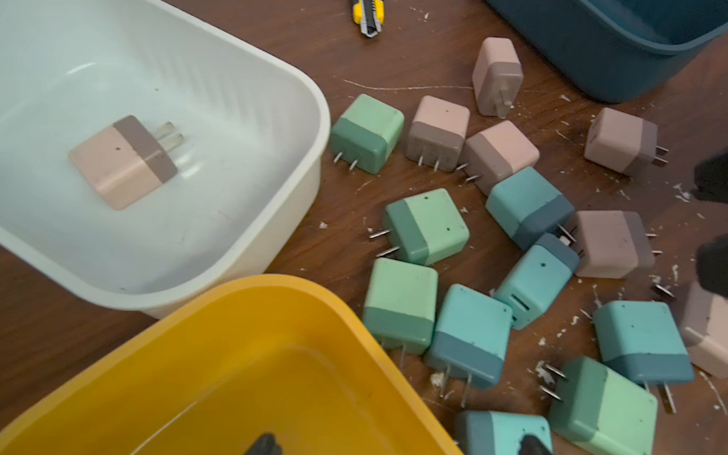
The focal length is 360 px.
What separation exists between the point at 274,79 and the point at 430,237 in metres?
0.144

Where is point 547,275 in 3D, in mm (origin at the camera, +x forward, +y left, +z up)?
(204, -108, -27)

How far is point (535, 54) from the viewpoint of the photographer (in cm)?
35.8

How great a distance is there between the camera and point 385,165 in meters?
0.286

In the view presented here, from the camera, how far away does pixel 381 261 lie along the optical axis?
0.223m

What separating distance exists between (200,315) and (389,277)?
0.102 m

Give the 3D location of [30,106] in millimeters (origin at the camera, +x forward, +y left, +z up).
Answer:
(288, 242, 83)

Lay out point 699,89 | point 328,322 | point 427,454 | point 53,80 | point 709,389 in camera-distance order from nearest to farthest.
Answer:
point 427,454 < point 328,322 < point 709,389 < point 53,80 < point 699,89

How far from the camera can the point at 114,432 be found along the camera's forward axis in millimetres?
176

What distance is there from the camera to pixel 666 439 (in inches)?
7.95

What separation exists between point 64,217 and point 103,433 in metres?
0.147

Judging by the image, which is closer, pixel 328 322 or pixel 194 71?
pixel 328 322

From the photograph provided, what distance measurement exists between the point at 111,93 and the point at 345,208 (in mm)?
207

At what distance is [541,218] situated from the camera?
238 millimetres

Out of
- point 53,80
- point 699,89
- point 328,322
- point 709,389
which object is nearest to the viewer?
point 328,322

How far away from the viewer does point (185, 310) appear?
164 mm

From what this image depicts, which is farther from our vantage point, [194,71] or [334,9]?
[334,9]

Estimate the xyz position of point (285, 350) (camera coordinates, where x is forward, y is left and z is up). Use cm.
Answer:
(21.6, 4.5, -6.8)

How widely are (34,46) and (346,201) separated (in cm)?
24.1

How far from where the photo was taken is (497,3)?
0.372m

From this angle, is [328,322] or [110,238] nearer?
[328,322]

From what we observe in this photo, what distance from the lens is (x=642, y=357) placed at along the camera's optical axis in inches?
7.77

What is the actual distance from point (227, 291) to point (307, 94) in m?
0.130
